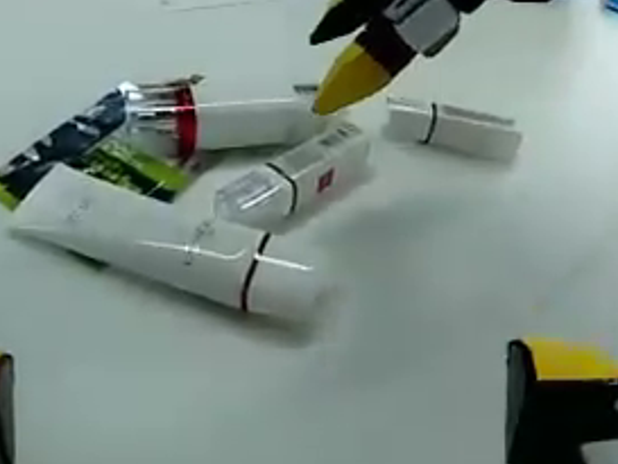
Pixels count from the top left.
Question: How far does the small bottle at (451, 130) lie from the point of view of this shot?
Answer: Roughly 14.7 in from the viewpoint.

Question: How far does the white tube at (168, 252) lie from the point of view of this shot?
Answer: Roughly 9.6 in from the viewpoint.

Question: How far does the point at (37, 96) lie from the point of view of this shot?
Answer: Roughly 14.0 in from the viewpoint.

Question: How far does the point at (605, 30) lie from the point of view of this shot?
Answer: Roughly 31.1 in from the viewpoint.

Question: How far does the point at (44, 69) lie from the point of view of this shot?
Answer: Roughly 15.3 in from the viewpoint.

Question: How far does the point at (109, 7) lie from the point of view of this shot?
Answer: Roughly 19.9 in from the viewpoint.

